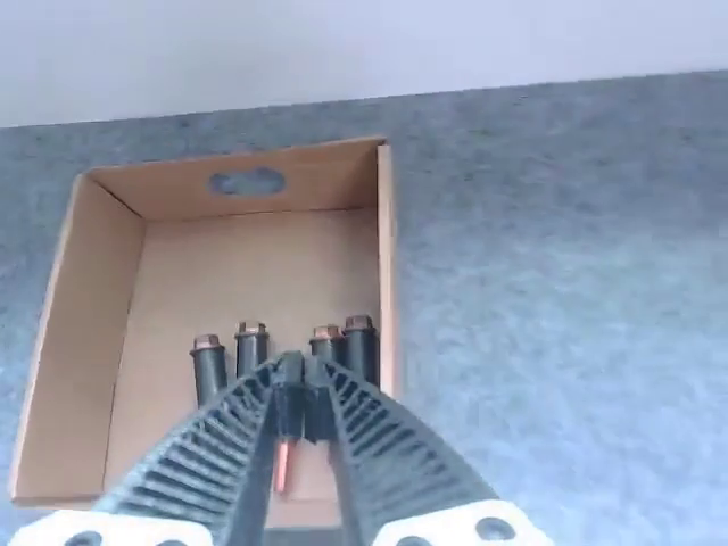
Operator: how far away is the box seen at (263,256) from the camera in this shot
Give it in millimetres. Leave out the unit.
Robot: 351
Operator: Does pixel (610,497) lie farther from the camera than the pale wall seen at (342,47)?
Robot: No.
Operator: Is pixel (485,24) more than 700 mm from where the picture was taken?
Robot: No.
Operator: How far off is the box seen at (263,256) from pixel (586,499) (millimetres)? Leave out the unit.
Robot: 236
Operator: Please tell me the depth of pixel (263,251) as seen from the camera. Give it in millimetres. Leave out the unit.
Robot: 352
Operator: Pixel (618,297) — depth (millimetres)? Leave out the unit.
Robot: 296
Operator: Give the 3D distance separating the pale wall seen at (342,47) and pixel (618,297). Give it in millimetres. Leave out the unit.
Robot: 226
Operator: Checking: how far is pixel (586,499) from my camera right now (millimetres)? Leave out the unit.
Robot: 265
